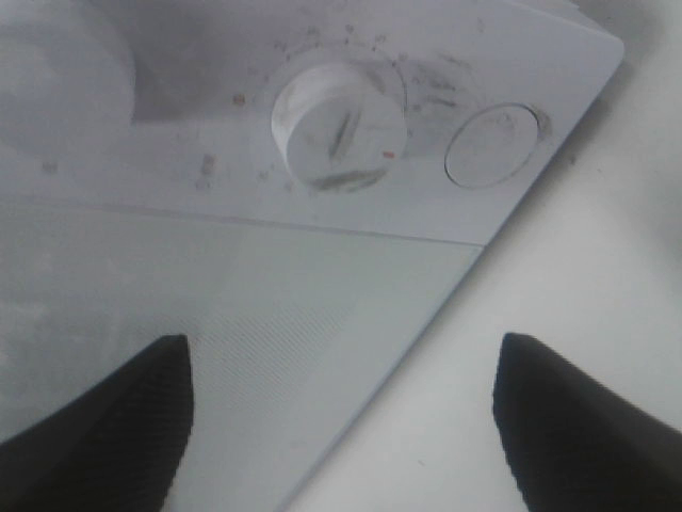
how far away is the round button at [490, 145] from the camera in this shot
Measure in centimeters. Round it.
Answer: Looks like 19 cm.
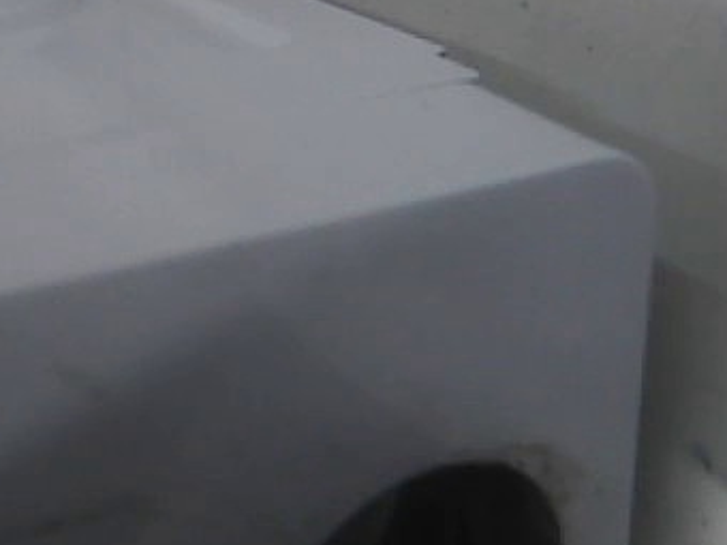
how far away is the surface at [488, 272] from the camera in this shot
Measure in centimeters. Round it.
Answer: Looks like 9 cm.
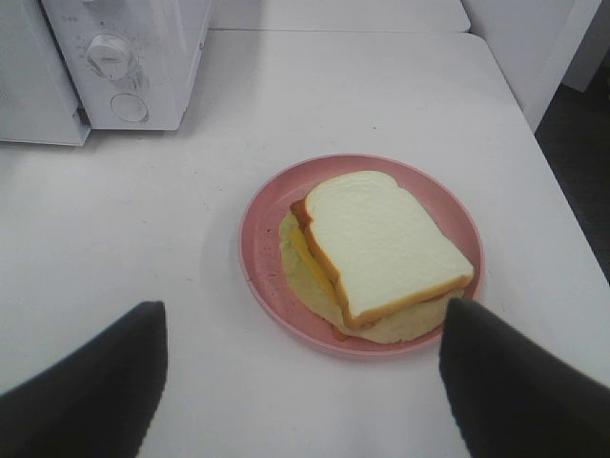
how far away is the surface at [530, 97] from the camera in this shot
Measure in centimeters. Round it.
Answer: Looks like 58 cm.
